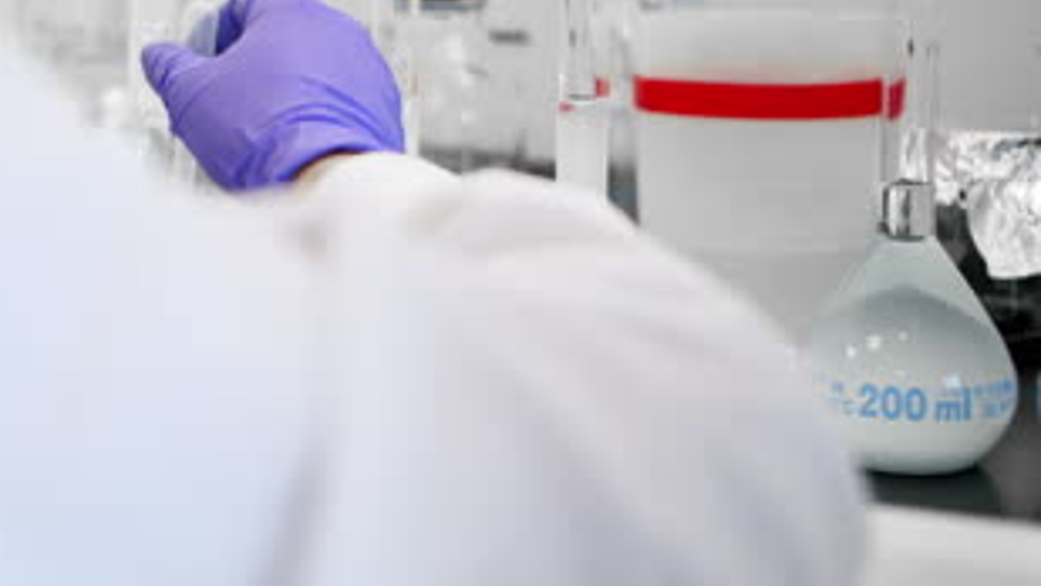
I want to know how far the glass beaker seen at (763, 146) is from the laboratory glassware seen at (911, 287).
[A] 597 mm [B] 292 mm [C] 70 mm [D] 143 mm
[D]
distance camera the glass beaker seen at (763, 146)
[A] 270 mm [B] 2701 mm [C] 581 mm [D] 1253 mm
[D]
would the glass beaker seen at (763, 146) be more than 200 mm across
[A] Yes [B] No
[B]
